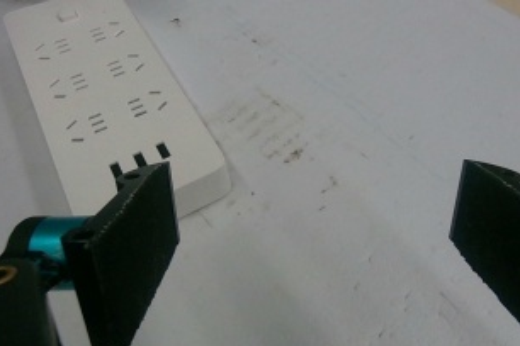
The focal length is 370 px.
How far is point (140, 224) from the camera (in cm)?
8.9
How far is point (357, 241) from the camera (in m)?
0.215
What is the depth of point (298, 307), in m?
0.195
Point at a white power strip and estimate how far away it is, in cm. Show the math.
Pixel: (119, 117)
Endpoints: (45, 132), (180, 84)
Size in the image = √((180 - 45)² + (132 - 84)²) = 143 px
Physical size ≈ 8.5 cm
Distance = focal length · physical size / size in the image = 370 · 8.5 / 143 = 22.0 cm
